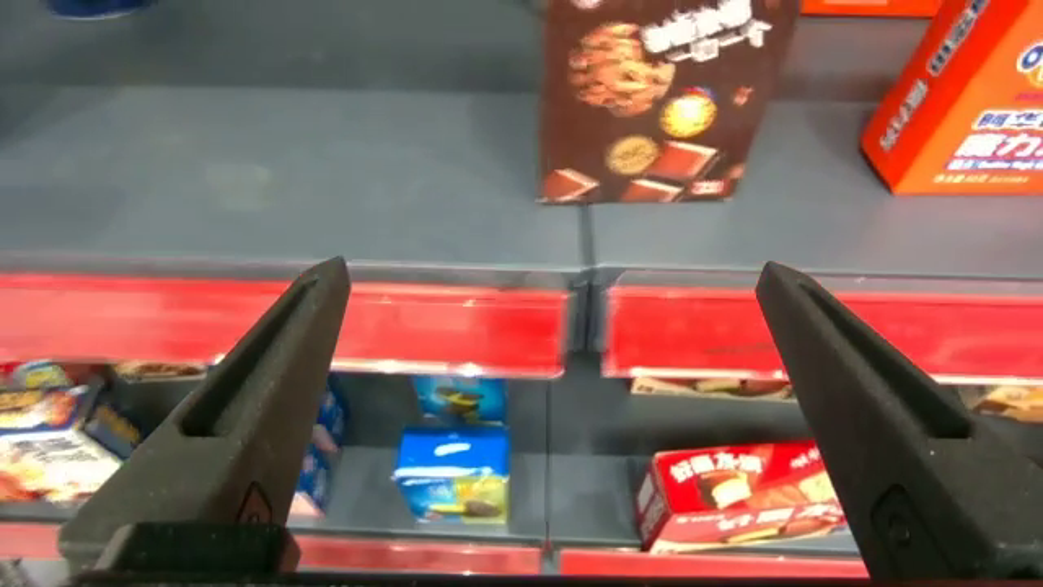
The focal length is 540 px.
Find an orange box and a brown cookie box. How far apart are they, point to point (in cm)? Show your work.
Orange box: pixel (970, 98), depth ≈ 21.0 cm
Brown cookie box: pixel (668, 98), depth ≈ 20.6 cm
Gap across the image ≈ 12.1 cm
Depth gap = 21.0 - 20.6 = 0.4 cm
Distance = √(gap across the image² + depth gap²) = √(12.1² + 0.4²) = 12.1 cm
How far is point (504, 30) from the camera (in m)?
0.36
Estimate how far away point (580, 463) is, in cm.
58.3
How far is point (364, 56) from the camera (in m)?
0.34
